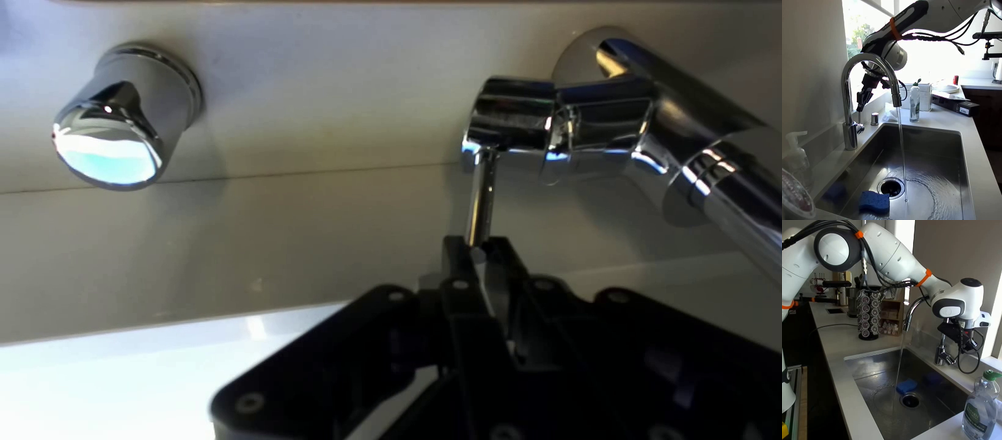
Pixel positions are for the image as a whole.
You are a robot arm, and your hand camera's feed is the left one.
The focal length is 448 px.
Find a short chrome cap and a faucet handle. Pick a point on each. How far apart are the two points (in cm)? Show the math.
Short chrome cap: pixel (122, 122), depth ≈ 17.4 cm
Faucet handle: pixel (483, 198), depth ≈ 18.1 cm
Difference in the image plane ≈ 14.4 cm
Depth difference = 18.1 − 17.4 = 0.7 cm
Distance = √(difference in the image plane² + depth difference²) = √(14.4² + 0.7²) = 14.4 cm
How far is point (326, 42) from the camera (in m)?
0.22
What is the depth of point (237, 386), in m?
0.09
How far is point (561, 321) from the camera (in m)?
0.10
